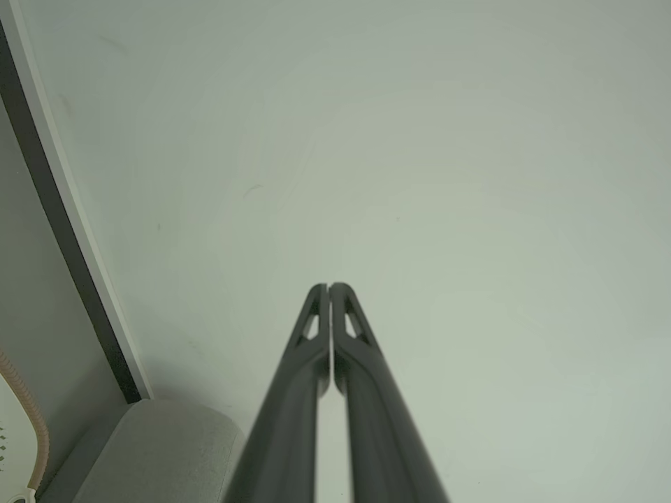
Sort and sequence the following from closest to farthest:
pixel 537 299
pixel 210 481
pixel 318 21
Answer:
pixel 318 21 → pixel 210 481 → pixel 537 299

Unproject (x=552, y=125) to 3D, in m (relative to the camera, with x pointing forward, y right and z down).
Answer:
(0.527, 0.328, -0.190)

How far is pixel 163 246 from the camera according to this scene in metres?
0.615

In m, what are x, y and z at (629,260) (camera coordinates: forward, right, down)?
(0.634, 0.543, 0.016)

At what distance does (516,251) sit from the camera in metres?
0.625

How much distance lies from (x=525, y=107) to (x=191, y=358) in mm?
788

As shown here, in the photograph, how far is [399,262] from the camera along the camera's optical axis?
633mm

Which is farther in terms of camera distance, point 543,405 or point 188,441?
point 543,405

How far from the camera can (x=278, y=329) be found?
70.2 centimetres

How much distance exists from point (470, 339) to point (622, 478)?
73.2 centimetres

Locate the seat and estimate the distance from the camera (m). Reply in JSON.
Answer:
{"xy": [161, 448], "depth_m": 0.584}

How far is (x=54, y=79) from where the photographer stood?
1.595 ft

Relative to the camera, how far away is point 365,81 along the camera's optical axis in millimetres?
498

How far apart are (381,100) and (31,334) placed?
0.688 meters

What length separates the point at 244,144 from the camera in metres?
0.535

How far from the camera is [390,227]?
0.601 metres

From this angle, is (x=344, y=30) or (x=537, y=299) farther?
(x=537, y=299)

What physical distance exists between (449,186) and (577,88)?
8.66 inches
